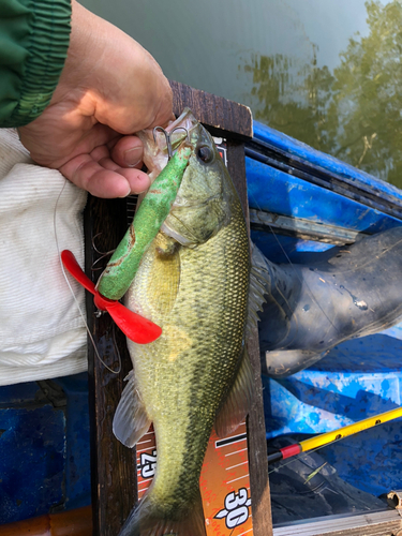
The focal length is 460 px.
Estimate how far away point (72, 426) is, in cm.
45.6
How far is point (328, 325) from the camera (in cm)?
53.1
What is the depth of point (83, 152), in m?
0.323
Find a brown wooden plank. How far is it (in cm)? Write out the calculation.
Position in the image: (213, 112)
Endpoints: (170, 86), (252, 131)
Span in pixels = √((252 - 170)² + (131 - 86)²) = 94 px
True span ≈ 8.0 cm
Distance from the camera = focal length × true span / span in pixels = 460 × 8.0 / 94 = 39.1 cm
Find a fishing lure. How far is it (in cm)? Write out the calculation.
Position in the image: (134, 252)
Endpoints: (110, 314), (183, 143)
Span in pixels = √((183 - 110)² + (314 - 143)²) = 186 px
True span ≈ 11.5 cm
Distance from the camera = focal length × true span / span in pixels = 460 × 11.5 / 186 = 28.4 cm
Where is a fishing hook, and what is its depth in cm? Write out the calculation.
Position in the image: (168, 137)
Endpoints: (153, 139), (188, 134)
Span in pixels = √((188 - 153)² + (139 - 134)²) = 35 px
True span ≈ 2.3 cm
Distance from the camera = focal length × true span / span in pixels = 460 × 2.3 / 35 = 30.2 cm
